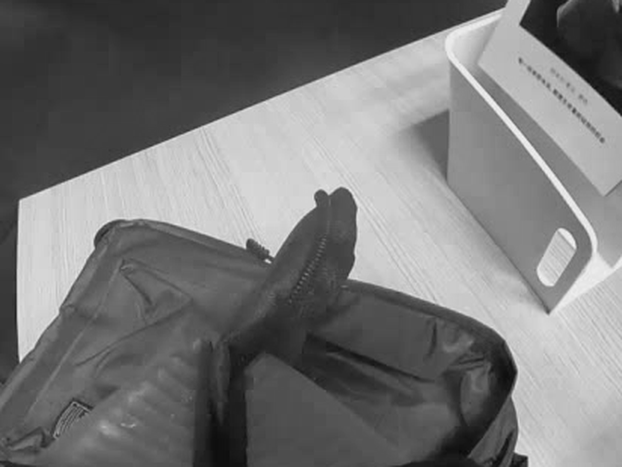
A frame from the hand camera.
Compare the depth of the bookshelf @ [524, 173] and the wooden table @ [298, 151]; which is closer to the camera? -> bookshelf
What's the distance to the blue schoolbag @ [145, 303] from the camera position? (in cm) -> 37.7
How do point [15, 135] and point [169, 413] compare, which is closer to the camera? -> point [169, 413]
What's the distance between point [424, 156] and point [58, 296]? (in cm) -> 47.3
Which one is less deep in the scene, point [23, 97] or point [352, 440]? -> point [352, 440]
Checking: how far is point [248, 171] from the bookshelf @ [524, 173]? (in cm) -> 33.3
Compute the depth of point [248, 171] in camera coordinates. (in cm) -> 58.4
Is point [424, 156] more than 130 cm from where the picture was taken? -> no
